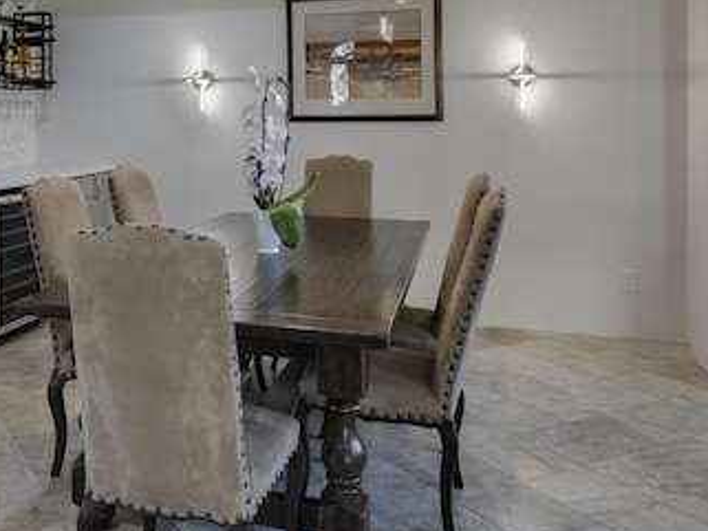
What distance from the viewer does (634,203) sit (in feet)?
14.8

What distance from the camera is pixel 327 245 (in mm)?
3038

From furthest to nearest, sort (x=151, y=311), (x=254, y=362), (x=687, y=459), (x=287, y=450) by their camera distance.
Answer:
(x=254, y=362)
(x=687, y=459)
(x=287, y=450)
(x=151, y=311)

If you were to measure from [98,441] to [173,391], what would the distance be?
266 mm

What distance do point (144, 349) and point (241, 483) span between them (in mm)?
375

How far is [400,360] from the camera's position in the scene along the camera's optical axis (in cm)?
258

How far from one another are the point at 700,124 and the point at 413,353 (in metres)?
2.43

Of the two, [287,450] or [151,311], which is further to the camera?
[287,450]

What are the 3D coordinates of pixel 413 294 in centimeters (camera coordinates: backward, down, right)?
(-504, 17, 37)

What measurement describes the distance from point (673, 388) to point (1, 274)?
3495 millimetres

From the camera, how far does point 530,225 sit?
15.3 feet

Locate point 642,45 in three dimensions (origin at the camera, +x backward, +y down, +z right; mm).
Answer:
(-4359, -1256, 1625)

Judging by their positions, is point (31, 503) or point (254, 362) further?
point (254, 362)

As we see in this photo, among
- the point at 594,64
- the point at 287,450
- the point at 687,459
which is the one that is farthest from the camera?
the point at 594,64

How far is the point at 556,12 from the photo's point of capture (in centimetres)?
443

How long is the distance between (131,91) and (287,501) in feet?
12.2

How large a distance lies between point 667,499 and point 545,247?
2123 millimetres

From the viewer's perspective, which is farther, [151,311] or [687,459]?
[687,459]

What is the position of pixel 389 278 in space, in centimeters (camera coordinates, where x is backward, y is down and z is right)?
(-243, 4, 11)

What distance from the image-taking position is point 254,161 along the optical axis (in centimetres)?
269

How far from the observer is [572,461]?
3.03 m

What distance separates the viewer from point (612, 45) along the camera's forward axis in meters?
4.40

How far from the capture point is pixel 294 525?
2.22 meters
